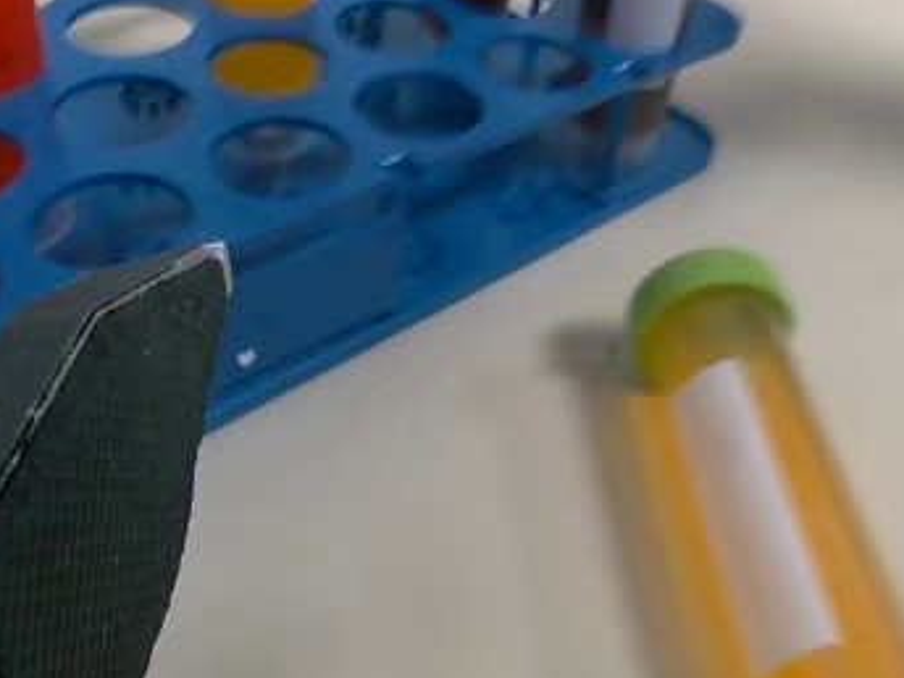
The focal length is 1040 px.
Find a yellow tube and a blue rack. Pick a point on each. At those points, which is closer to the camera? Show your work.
Yellow tube: at (792, 547), depth ≈ 17.6 cm
Blue rack: at (366, 198), depth ≈ 21.8 cm
Comparison: 17.6 < 21.8
Answer: yellow tube
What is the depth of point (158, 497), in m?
0.08
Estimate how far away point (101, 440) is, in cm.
7.2
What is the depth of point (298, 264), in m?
0.23
